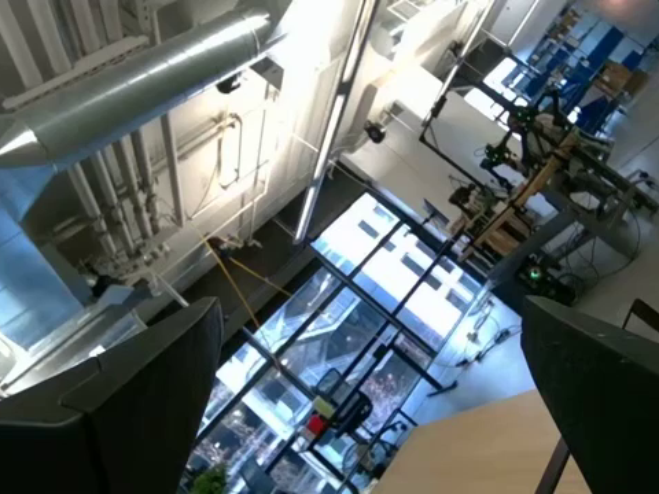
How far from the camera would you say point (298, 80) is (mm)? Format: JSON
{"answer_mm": 3720}
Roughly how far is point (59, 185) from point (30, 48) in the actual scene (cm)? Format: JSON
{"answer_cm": 95.2}
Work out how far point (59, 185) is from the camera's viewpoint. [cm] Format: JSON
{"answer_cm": 282.0}
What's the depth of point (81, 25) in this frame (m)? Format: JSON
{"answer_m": 2.172}
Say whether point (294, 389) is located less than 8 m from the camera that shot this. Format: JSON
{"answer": true}
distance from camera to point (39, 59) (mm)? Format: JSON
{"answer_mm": 2154}
